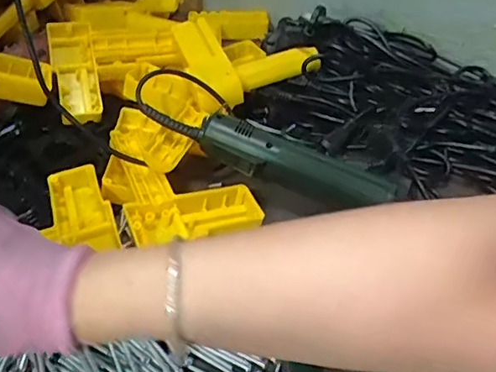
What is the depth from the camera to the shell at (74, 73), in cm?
58.1
